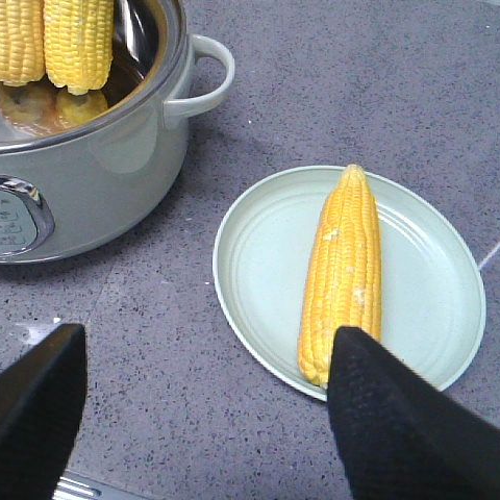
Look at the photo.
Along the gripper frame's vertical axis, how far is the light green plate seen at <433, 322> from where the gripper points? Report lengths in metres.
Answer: down by 0.122 m
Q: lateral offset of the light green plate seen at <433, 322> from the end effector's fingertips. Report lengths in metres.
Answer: right by 0.162 m
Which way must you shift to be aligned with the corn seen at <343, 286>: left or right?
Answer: right
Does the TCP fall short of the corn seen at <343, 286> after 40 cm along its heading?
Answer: no
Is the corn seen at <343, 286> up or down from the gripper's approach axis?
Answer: down
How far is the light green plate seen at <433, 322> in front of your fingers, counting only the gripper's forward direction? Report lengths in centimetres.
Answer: 22.4 cm
